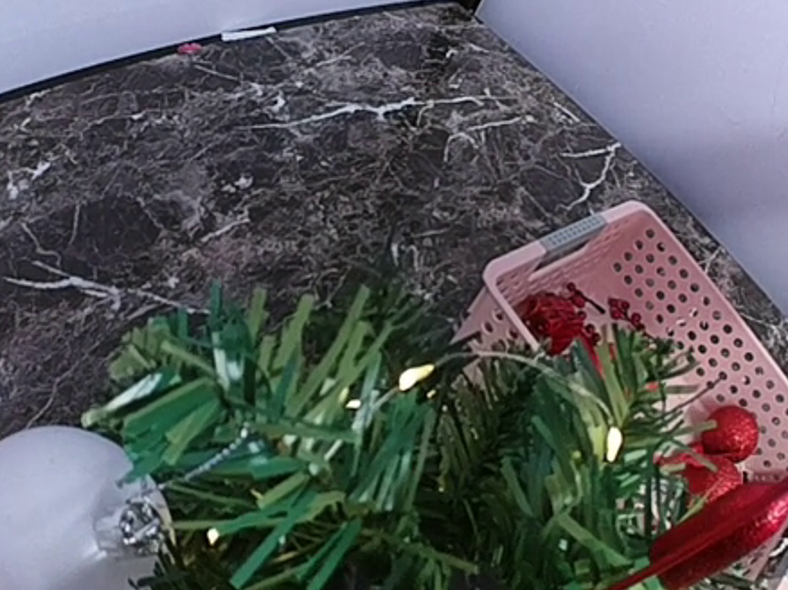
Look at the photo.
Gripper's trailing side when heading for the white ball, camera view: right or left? right
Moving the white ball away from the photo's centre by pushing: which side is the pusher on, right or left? right
